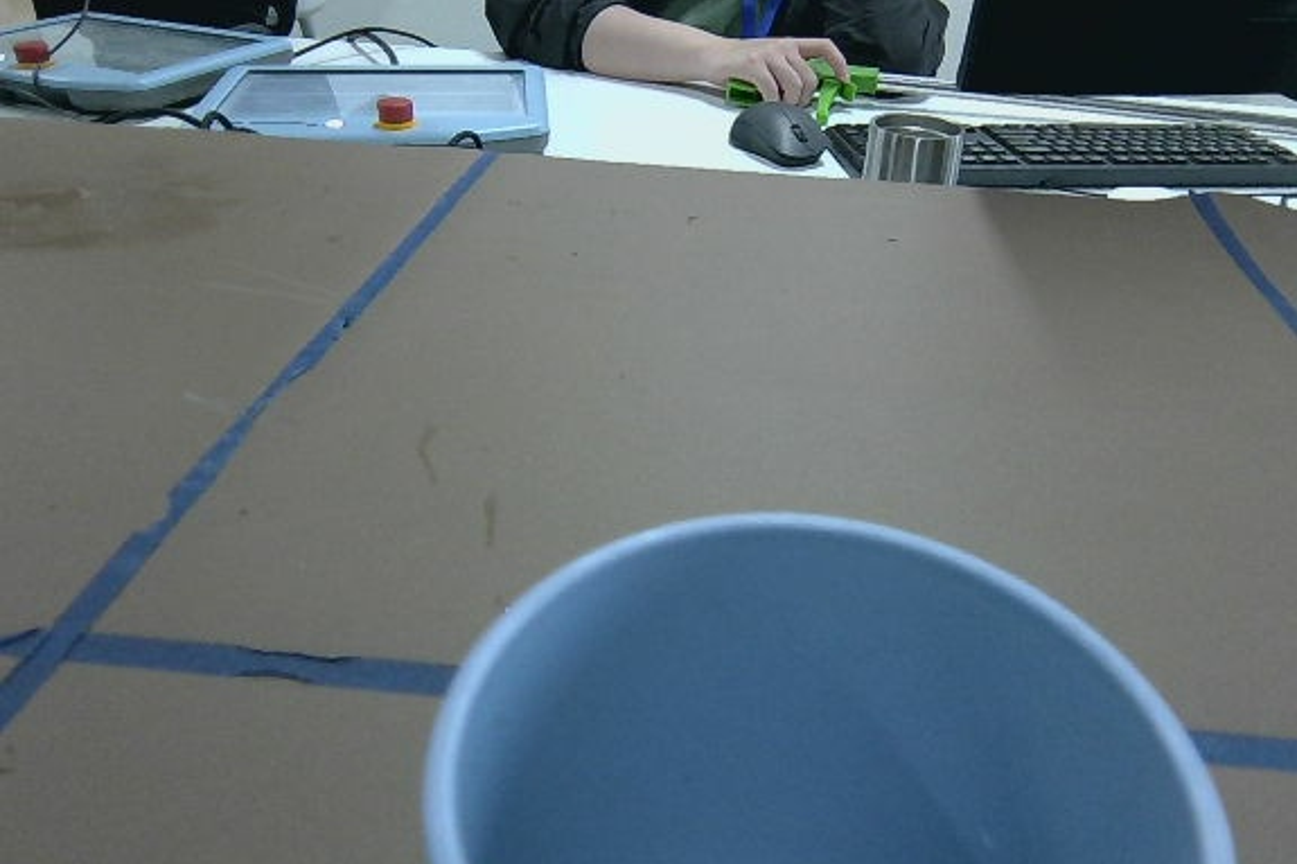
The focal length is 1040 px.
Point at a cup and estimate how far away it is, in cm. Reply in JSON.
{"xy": [754, 732], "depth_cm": 15.1}
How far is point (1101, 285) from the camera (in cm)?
48.7
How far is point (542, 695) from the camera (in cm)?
12.9
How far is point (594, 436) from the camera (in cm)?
35.3
